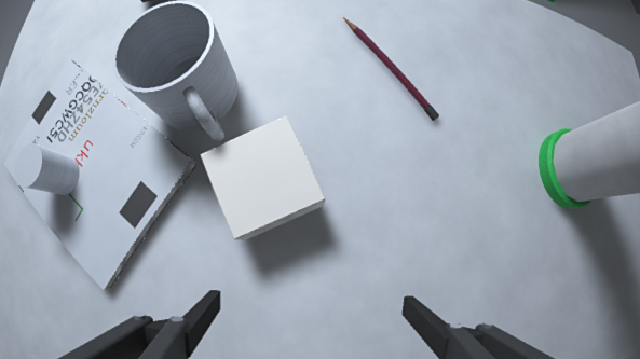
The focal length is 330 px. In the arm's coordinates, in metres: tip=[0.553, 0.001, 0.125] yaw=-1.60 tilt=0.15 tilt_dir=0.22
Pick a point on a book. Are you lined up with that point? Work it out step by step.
Book: at (110, 176)
Spot straight below the gripper: (310, 276)
Offset right in the image ≈ -0.201 m
Offset up in the image ≈ 0.085 m
Image right, in the arm's axes = (cos(yaw), sin(yaw)) = (cos(-1.60), sin(-1.60)) = (-0.029, -1.000)
Image up, in the arm's axes = (-sin(yaw), cos(yaw)) = (1.000, -0.029)
Move = offset right × image right + offset up × image up = -0.201 × (-0.029, -1.000) + 0.085 × (1.000, -0.029) = (0.091, 0.199) m
Goal = tip + move = (0.553, 0.001) + (0.091, 0.199) = (0.644, 0.200) m
Length of the move = √(0.091² + 0.199²) = 0.219 m
Lined up (within 0.02 m)? 0.219 ≥ 0.02, so no
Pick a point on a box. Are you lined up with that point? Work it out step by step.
Box: at (262, 179)
Spot straight below the gripper: (310, 276)
Offset right in the image ≈ -0.039 m
Offset up in the image ≈ 0.077 m
Image right, in the arm's axes = (cos(yaw), sin(yaw)) = (cos(-1.60), sin(-1.60)) = (-0.029, -1.000)
Image up, in the arm's axes = (-sin(yaw), cos(yaw)) = (1.000, -0.029)
Move = offset right × image right + offset up × image up = -0.039 × (-0.029, -1.000) + 0.077 × (1.000, -0.029) = (0.078, 0.037) m
Goal = tip + move = (0.553, 0.001) + (0.078, 0.037) = (0.631, 0.038) m
Length of the move = √(0.078² + 0.037²) = 0.086 m
Lined up (within 0.02 m)? 0.086 ≥ 0.02, so no
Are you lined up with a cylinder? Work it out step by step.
Cylinder: at (47, 170)
Spot straight below the gripper: (310, 276)
Offset right in the image ≈ -0.241 m
Offset up in the image ≈ 0.082 m
Image right, in the arm's axes = (cos(yaw), sin(yaw)) = (cos(-1.60), sin(-1.60)) = (-0.029, -1.000)
Image up, in the arm's axes = (-sin(yaw), cos(yaw)) = (1.000, -0.029)
Move = offset right × image right + offset up × image up = -0.241 × (-0.029, -1.000) + 0.082 × (1.000, -0.029) = (0.089, 0.239) m
Goal = tip + move = (0.553, 0.001) + (0.089, 0.239) = (0.642, 0.240) m
Length of the move = √(0.089² + 0.239²) = 0.255 m
Lined up (within 0.02 m)? 0.255 ≥ 0.02, so no
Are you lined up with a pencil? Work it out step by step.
Pencil: at (394, 70)
Spot straight below the gripper: (310, 276)
Offset right in the image ≈ 0.076 m
Offset up in the image ≈ 0.200 m
Image right, in the arm's axes = (cos(yaw), sin(yaw)) = (cos(-1.60), sin(-1.60)) = (-0.029, -1.000)
Image up, in the arm's axes = (-sin(yaw), cos(yaw)) = (1.000, -0.029)
Move = offset right × image right + offset up × image up = 0.076 × (-0.029, -1.000) + 0.200 × (1.000, -0.029) = (0.198, -0.082) m
Goal = tip + move = (0.553, 0.001) + (0.198, -0.082) = (0.751, -0.081) m
Length of the move = √(0.198² + (-0.082)²) = 0.214 m
Lined up (within 0.02 m)? 0.214 ≥ 0.02, so no
